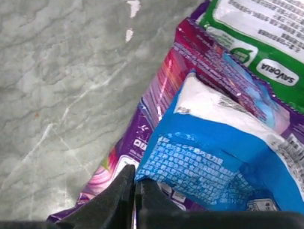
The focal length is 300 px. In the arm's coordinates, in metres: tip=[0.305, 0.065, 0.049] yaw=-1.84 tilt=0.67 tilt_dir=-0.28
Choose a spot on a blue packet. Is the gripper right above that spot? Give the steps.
Blue packet: at (233, 165)
Spot straight below the gripper: (142, 170)
Offset right in the picture ≈ 0.040 m
Offset up in the picture ≈ 0.008 m
Picture right, in the arm's axes = (cos(yaw), sin(yaw)) = (cos(-1.84), sin(-1.84)) = (-0.266, -0.964)
Picture up, in the arm's axes = (-sin(yaw), cos(yaw)) = (0.964, -0.266)
Move = offset right · picture right + offset up · picture up = 0.040 · (-0.266, -0.964) + 0.008 · (0.964, -0.266) = (-0.003, -0.041) m
Target = tip + move = (0.305, 0.065) + (-0.003, -0.041) = (0.302, 0.024) m
Length of the move = √((-0.003)² + (-0.041)²) = 0.041 m
Lined up (within 0.02 m)? 0.041 ≥ 0.02, so no
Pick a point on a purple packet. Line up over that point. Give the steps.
Purple packet: at (157, 101)
Spot straight below the gripper: (142, 170)
Offset right in the picture ≈ 0.008 m
Offset up in the picture ≈ 0.033 m
Picture right, in the arm's axes = (cos(yaw), sin(yaw)) = (cos(-1.84), sin(-1.84)) = (-0.266, -0.964)
Picture up, in the arm's axes = (-sin(yaw), cos(yaw)) = (0.964, -0.266)
Move = offset right · picture right + offset up · picture up = 0.008 · (-0.266, -0.964) + 0.033 · (0.964, -0.266) = (0.030, -0.016) m
Target = tip + move = (0.305, 0.065) + (0.030, -0.016) = (0.335, 0.049) m
Length of the move = √(0.030² + (-0.016)²) = 0.034 m
Already lined up (within 0.02 m)? 0.034 ≥ 0.02, so no
